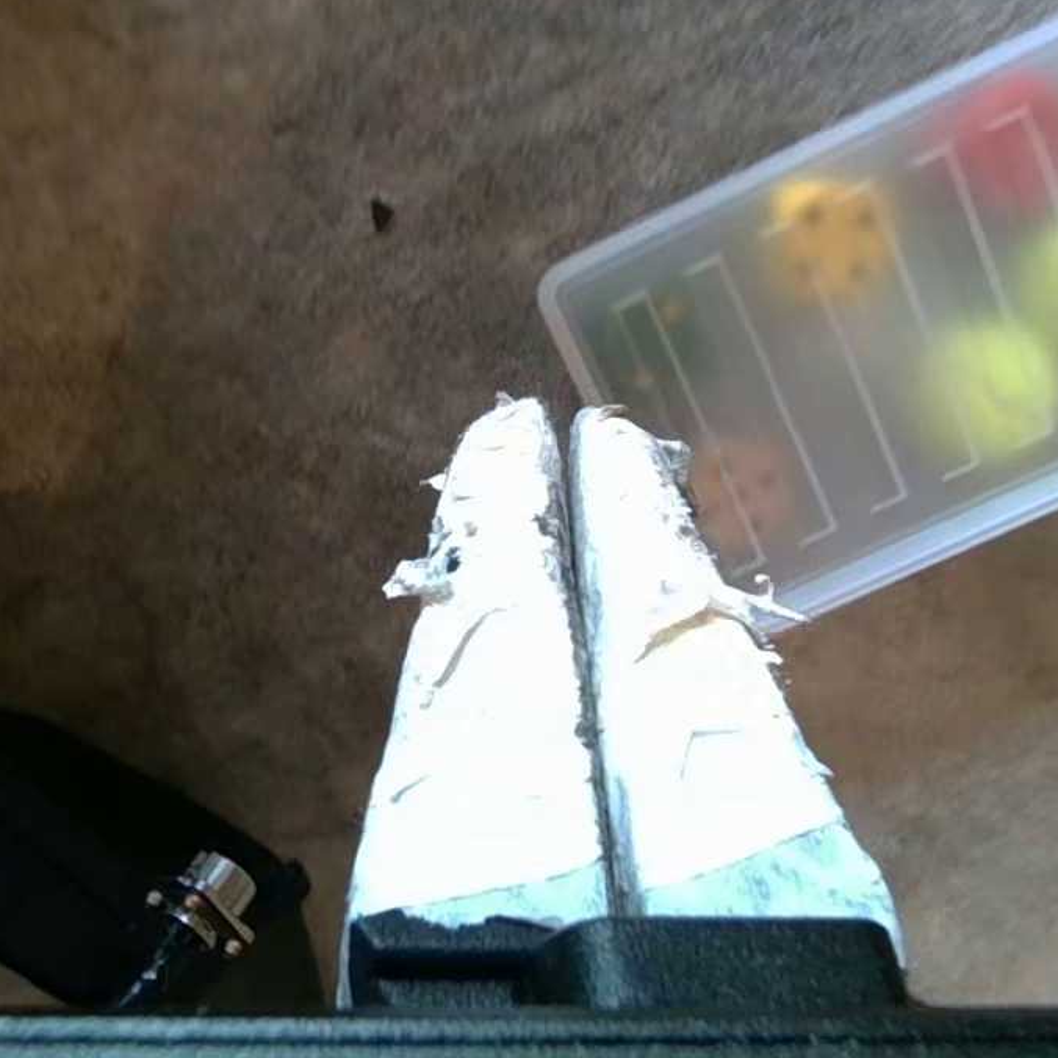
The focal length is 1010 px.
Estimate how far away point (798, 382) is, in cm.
43.1
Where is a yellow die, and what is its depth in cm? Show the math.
Position in the image: (827, 241)
Edges: (831, 180), (831, 299)
Apparent size = 299 - 180 = 119 px
Real size ≈ 4.8 cm
Distance from the camera = focal length × real size / apparent size = 1010 × 4.8 / 119 = 40.7 cm
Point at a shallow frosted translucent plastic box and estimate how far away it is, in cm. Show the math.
Position in the image: (946, 320)
Edges: (846, 121), (1036, 516)
Apparent size = √((1036 - 846)² + (516 - 121)²) = 438 px
Real size ≈ 18.1 cm
Distance from the camera = focal length × real size / apparent size = 1010 × 18.1 / 438 = 41.7 cm
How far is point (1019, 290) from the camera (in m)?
0.425
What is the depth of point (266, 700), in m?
0.530
